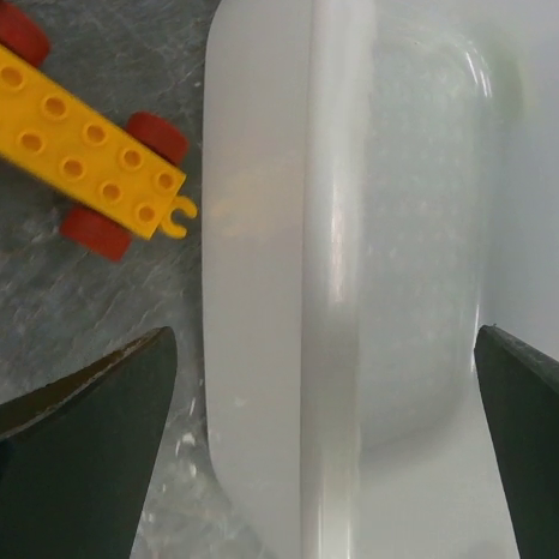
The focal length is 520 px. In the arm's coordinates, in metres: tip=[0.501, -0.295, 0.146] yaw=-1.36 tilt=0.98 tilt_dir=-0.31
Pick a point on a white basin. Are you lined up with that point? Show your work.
White basin: at (470, 133)
Where the gripper would land if it went straight down: (168, 294)
Offset right in the image ≈ 0.216 m
Offset up in the image ≈ 0.099 m
Image right, in the arm's axes = (cos(yaw), sin(yaw)) = (cos(-1.36), sin(-1.36)) = (0.209, -0.978)
Image up, in the arm's axes = (-sin(yaw), cos(yaw)) = (0.978, 0.209)
Move = offset right * image right + offset up * image up = 0.216 * (0.209, -0.978) + 0.099 * (0.978, 0.209) = (0.142, -0.191) m
Goal = tip + move = (0.501, -0.295) + (0.142, -0.191) = (0.643, -0.486) m
Length of the move = sqrt(0.142^2 + (-0.191)^2) = 0.238 m
Lined up (within 0.02 m)? 0.238 >= 0.02, so no
